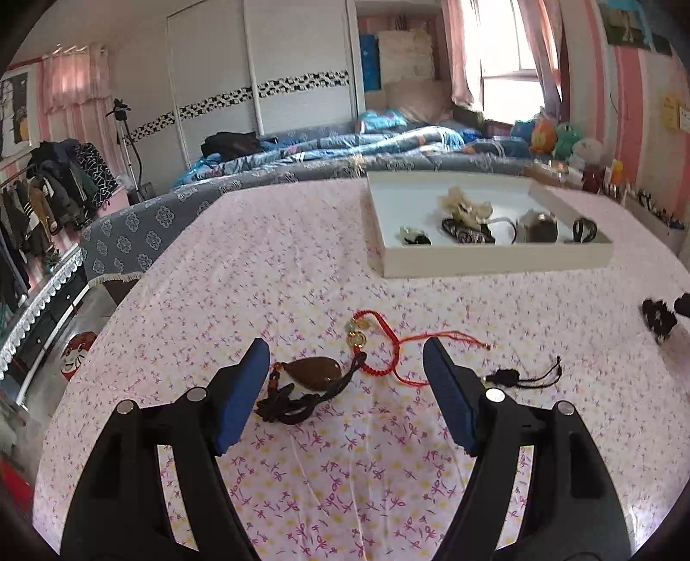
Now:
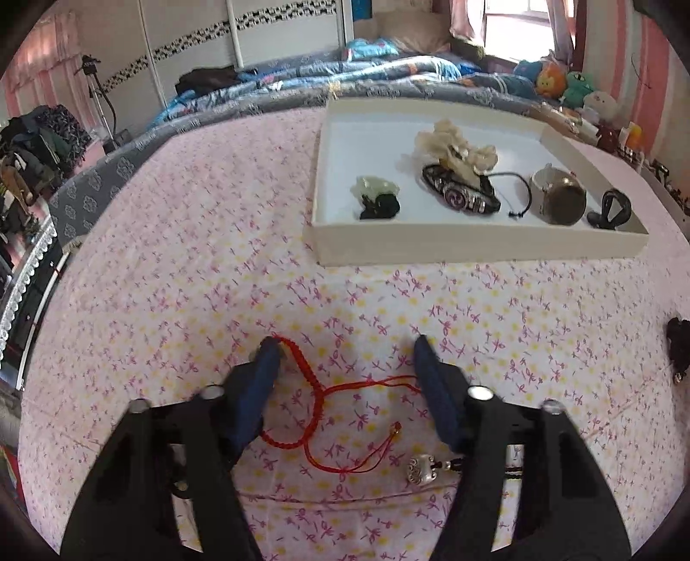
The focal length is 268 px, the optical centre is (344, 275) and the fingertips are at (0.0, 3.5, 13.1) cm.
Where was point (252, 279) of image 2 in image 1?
[338, 285]
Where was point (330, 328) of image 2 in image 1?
[396, 310]
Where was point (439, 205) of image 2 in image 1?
[454, 242]
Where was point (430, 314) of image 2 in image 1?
[456, 301]
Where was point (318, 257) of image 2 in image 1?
[382, 272]
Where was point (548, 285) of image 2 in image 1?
[532, 284]
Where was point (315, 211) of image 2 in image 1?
[384, 242]
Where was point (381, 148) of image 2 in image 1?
[411, 208]
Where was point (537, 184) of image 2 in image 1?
[521, 224]
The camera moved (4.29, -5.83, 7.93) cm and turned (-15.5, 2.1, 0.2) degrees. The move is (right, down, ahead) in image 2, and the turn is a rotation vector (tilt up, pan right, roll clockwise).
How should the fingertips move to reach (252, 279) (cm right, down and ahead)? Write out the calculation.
Match in image 1: (338, 285)
Lens distortion: small
With the camera's turn undone = (338, 285) rotated by (15.5, -2.1, -0.2) degrees = (328, 211)
Shift in x = 328 - 252 = 76 px
Pixels from centre = 328 - 344 = -16 px
Depth = (focal length * move right - pixels from centre * move ahead) / shift = (268 * 4.29 - (-16) * 7.93) / 76 = (1149.72 - (-126.88)) / 76 = 1276.6 / 76 = 16.8 cm
Right of the camera ≈ -6.1 cm
Down from the camera ≈ 0.3 cm
From the fingertips = (right, down, depth) - fingertips = (-6.1, 0.3, 16.8) - (0.0, 3.5, 13.1) = (-6.1, -3.2, 3.7) cm
Would closing now pinch that exact spot? no
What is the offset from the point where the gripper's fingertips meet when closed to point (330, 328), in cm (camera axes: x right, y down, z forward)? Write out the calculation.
Match in image 1: (396, 310)
Lens distortion: small
With the camera's turn undone = (396, 310) rotated by (15.5, -2.1, -0.2) degrees = (386, 237)
Shift in y = 237 - 328 = -91 px
Pixels from centre = 237 - 275 = -38 px
Depth = (focal length * move down - pixels from centre * move ahead) / shift = (268 * (-5.83) - (-38) * 7.93) / (-91) = (-1562.44 - (-301.34)) / (-91) = -1261.1 / (-91) = 13.9 cm
Right of the camera = (x - centre x) * depth / focal length = (330 - 344) * 13.9 / 268 = -0.7 cm
Down from the camera = (y - centre y) * depth / focal length = (328 - 275) * 13.9 / 268 = 2.7 cm
From the fingertips = (right, down, depth) - fingertips = (-0.7, 2.7, 13.9) - (0.0, 3.5, 13.1) = (-0.7, -0.8, 0.8) cm
Would closing now pinch that exact spot? maybe
